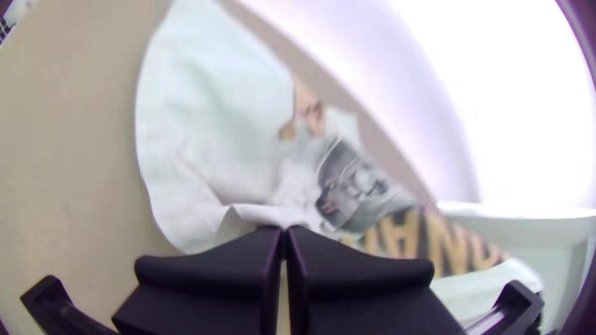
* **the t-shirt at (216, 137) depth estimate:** 203 millimeters
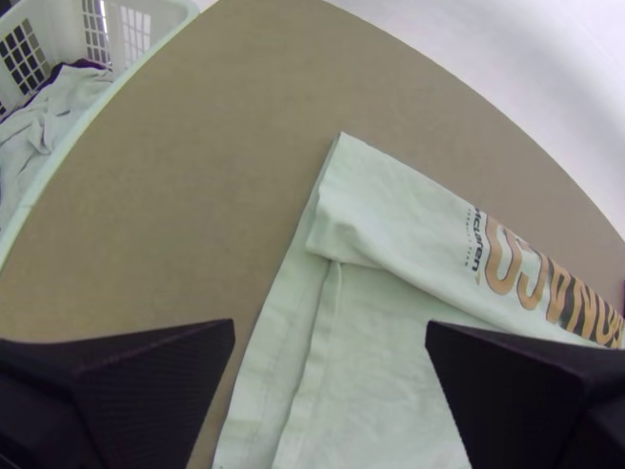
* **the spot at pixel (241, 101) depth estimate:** 309 millimeters
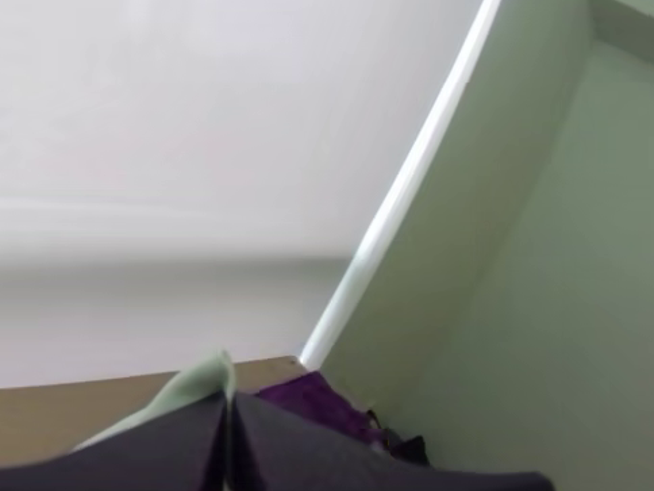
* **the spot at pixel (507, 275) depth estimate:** 1758 millimeters
